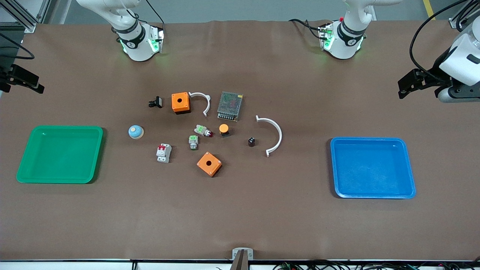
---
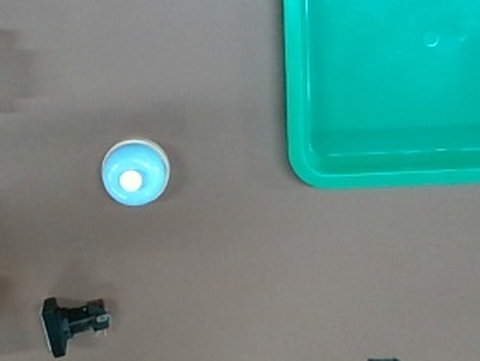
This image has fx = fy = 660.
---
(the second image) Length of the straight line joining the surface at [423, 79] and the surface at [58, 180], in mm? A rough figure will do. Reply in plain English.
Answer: The distance is about 361 mm.
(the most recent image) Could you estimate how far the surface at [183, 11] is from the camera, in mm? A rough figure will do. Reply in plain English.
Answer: I'd estimate 600 mm.
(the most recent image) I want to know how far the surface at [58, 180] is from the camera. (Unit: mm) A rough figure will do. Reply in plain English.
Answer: Looks like 641 mm.
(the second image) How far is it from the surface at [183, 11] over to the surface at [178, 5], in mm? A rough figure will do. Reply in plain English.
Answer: It comes to 7 mm.
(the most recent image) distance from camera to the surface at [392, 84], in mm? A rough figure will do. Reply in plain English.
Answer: Somewhere near 620 mm.
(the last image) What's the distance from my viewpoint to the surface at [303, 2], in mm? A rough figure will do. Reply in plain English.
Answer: It's roughly 578 mm from the lens.
